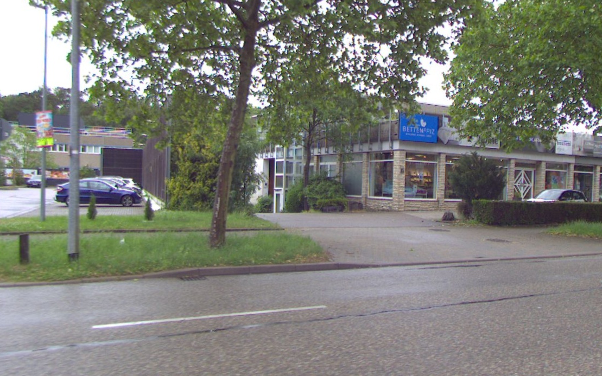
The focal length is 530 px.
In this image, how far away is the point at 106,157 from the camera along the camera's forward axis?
62098mm

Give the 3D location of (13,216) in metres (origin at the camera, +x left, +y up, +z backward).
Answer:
(8.55, -0.81, -15.87)

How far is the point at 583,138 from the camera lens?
37.8 metres

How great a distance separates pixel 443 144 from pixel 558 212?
901cm

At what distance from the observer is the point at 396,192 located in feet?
98.6

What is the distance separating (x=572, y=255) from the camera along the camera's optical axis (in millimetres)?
13637

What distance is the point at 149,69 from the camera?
12.5 m

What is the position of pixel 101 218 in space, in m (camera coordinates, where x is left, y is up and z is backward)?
(5.81, -0.86, -15.52)

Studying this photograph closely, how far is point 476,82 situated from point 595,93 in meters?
4.73

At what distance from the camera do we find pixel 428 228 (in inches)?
731

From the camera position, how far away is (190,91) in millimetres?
17091

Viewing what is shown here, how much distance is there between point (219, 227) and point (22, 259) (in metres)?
4.05

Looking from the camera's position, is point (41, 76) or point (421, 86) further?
point (41, 76)

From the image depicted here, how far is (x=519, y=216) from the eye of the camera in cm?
2256

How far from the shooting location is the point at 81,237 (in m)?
11.0

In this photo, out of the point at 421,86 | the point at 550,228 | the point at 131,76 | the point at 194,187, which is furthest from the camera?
the point at 194,187

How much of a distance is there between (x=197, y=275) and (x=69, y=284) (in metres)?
2.15

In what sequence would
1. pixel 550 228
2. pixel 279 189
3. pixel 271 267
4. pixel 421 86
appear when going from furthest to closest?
1. pixel 279 189
2. pixel 550 228
3. pixel 421 86
4. pixel 271 267

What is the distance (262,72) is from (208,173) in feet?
23.1

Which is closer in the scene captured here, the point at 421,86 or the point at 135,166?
the point at 421,86

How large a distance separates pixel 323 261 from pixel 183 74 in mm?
8573

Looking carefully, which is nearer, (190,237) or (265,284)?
(265,284)

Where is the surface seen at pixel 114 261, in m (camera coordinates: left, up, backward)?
(3.40, -1.29, -9.73)
